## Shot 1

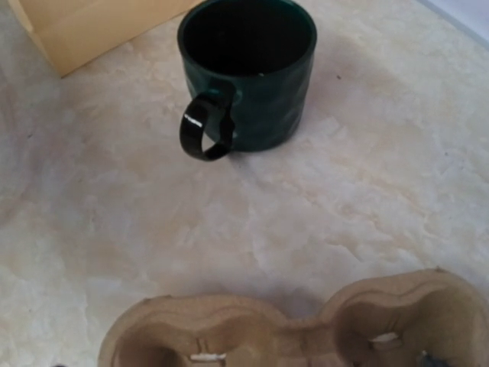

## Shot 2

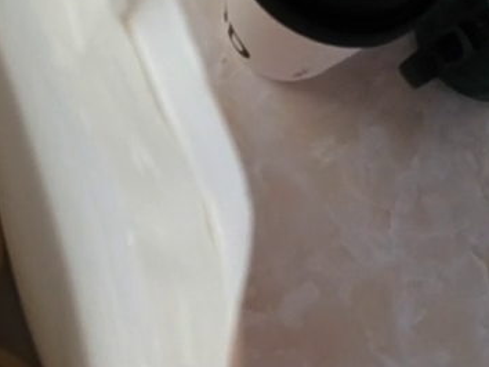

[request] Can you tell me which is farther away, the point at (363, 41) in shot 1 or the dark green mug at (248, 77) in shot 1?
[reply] The point at (363, 41) in shot 1 is the farther one.
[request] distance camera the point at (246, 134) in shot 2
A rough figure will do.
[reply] Its depth is about 0.35 m.
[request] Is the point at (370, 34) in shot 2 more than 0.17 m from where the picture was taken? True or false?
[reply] true
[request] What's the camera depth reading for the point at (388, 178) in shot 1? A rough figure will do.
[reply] Its depth is about 0.28 m.
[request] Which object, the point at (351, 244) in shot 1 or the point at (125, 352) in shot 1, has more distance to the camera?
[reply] The point at (351, 244) in shot 1 is deeper.
